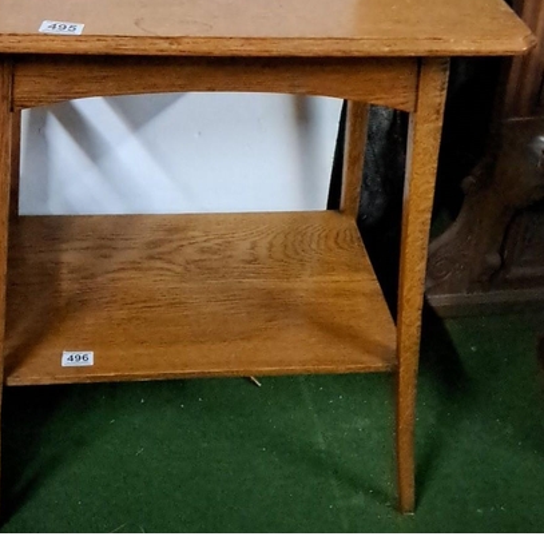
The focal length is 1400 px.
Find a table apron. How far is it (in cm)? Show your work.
Pixel: (213, 75)
Endpoints: (16, 75), (417, 79)
Span in pixels = √((417 - 16)² + (79 - 75)²) = 401 px
Real span ≈ 41.2 cm
Depth = focal length · real span / span in pixels = 1400 · 41.2 / 401 = 143.8 cm
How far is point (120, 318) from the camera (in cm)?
173.7
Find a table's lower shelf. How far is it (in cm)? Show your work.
Pixel: (193, 297)
Endpoints: (8, 297), (382, 300)
Span in pixels = √((382 - 8)² + (300 - 297)²) = 374 px
Real span ≈ 47.7 cm
Depth = focal length · real span / span in pixels = 1400 · 47.7 / 374 = 178.6 cm
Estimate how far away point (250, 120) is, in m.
1.908
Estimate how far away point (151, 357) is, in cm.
167.7
